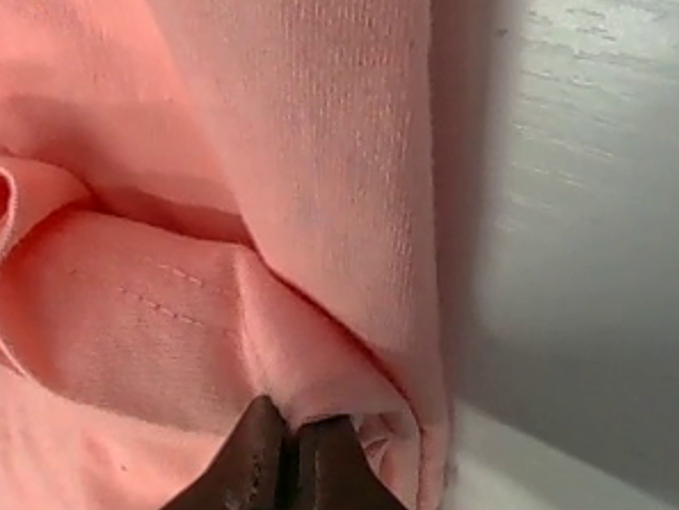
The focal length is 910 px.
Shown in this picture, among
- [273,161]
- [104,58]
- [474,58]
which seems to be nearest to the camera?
[474,58]

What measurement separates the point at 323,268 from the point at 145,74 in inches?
1.91

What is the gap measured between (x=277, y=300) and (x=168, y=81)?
0.042 metres

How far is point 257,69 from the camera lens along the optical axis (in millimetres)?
122

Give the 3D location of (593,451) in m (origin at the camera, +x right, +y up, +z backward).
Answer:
(0.037, -0.029, -0.131)

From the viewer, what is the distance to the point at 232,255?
15.2 cm

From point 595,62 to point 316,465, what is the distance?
5.6 centimetres

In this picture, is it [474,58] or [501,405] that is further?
[501,405]

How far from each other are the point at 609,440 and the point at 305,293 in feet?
0.166

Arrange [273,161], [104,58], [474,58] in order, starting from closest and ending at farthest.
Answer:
[474,58] → [273,161] → [104,58]

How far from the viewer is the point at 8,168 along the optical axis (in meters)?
0.170

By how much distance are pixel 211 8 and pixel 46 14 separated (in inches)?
2.23

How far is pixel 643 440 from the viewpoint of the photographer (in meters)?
0.123

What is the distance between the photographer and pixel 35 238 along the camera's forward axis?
176 millimetres

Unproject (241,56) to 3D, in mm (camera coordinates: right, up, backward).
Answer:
(-13, 27, -123)

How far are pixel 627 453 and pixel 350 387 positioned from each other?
0.041 meters

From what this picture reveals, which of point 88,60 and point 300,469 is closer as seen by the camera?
point 300,469

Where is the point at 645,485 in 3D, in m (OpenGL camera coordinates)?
(0.044, -0.033, -0.128)

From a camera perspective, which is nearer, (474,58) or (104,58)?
(474,58)

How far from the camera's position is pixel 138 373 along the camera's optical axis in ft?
0.518

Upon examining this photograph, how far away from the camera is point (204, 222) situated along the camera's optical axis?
0.536 ft

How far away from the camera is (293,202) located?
0.132 metres

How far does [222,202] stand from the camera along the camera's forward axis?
157 millimetres
